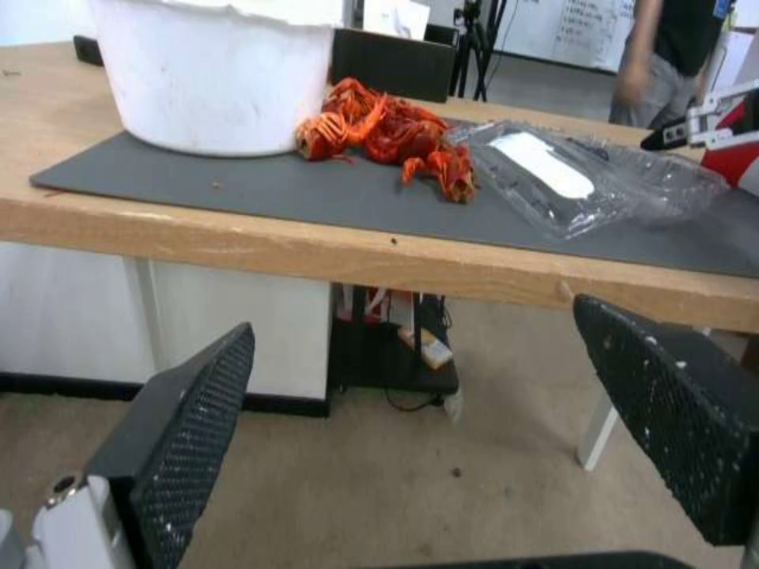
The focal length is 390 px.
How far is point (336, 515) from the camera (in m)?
0.97
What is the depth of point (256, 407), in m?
1.17
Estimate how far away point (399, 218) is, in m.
0.29
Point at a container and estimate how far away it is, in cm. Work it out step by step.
Pixel: (217, 77)
Opposite edges: (108, 77), (326, 77)
Apparent size = 326 - 108 = 218 px
True size ≈ 18.7 cm
Depth = focal length * true size / apparent size = 390 * 18.7 / 218 = 33.5 cm
